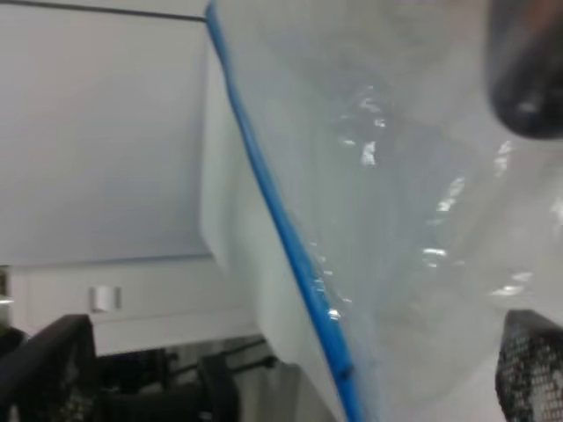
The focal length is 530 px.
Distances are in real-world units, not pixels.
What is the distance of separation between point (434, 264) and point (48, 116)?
0.64m

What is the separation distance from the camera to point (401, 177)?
0.34m

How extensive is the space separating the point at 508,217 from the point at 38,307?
148.1cm

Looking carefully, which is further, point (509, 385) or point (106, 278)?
point (106, 278)

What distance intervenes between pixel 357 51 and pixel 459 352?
0.22 meters

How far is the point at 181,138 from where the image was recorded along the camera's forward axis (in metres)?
0.85

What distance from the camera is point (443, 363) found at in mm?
306

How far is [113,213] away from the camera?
894 millimetres

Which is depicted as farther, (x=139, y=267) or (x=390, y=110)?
(x=139, y=267)

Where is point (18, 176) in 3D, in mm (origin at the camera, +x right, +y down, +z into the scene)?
(-389, -57, 796)

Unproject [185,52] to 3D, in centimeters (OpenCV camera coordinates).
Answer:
(-13.7, -23.5, 77.2)

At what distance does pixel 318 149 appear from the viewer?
1.465ft

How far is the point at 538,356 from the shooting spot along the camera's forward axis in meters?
0.10

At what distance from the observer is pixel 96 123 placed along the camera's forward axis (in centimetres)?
78.8

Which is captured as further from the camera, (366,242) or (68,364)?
(366,242)

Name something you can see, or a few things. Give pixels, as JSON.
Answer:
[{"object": "zipper strip", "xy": [282, 229]}]

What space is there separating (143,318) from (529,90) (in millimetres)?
1485

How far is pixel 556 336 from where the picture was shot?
102mm
